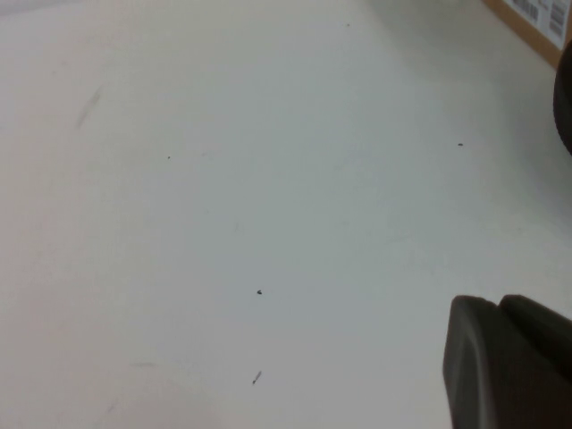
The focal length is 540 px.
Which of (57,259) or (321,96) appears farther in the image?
(321,96)

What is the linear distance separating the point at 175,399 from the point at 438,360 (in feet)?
0.430

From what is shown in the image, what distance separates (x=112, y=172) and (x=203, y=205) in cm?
7.7

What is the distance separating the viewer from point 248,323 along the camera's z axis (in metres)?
0.287

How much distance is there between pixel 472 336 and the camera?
0.307 feet

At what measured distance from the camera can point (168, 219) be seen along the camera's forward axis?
34.0 cm

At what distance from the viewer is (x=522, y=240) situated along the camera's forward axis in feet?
0.987

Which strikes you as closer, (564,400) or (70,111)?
(564,400)

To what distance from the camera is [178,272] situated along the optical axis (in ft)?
1.027

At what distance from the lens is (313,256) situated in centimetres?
31.0

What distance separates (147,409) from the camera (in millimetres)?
262

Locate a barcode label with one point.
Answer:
[535, 17]

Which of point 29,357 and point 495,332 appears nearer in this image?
point 495,332

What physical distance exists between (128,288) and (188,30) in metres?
0.273

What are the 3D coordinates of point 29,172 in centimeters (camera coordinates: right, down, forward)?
(-17.8, -3.8, 38.3)

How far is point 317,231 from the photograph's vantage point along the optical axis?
1.053 ft

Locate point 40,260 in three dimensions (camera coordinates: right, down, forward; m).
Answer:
(-0.146, 0.021, 0.330)

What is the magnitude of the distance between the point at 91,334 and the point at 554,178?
11.03 inches
